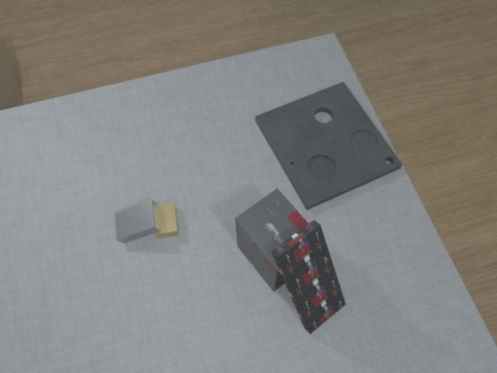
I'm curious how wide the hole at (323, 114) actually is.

0.036 m.

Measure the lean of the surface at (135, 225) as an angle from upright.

69 deg.

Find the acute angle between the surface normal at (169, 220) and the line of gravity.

0 deg.

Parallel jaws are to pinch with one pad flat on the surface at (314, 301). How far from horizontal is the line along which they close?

30 deg.

